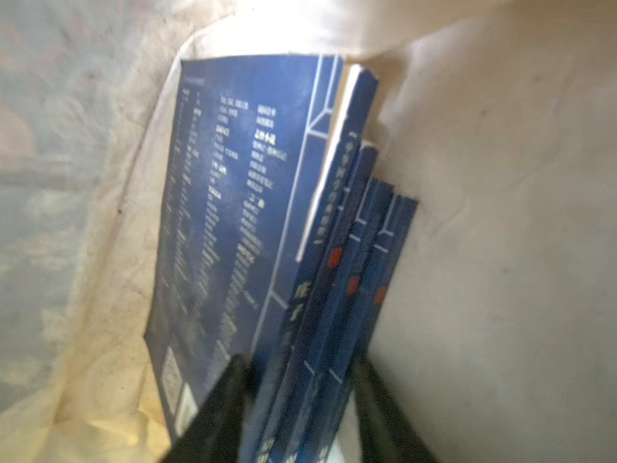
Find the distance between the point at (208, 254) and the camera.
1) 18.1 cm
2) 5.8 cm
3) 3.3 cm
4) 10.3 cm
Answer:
4) 10.3 cm
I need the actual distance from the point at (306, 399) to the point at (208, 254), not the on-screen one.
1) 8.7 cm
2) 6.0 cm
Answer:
2) 6.0 cm
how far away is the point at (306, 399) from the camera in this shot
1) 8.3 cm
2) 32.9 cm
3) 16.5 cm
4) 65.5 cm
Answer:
1) 8.3 cm
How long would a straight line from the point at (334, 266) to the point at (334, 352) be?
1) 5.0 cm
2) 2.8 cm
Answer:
2) 2.8 cm
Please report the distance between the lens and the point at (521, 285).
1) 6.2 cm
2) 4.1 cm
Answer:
1) 6.2 cm
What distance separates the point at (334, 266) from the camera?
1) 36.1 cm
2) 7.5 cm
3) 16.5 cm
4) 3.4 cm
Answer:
2) 7.5 cm
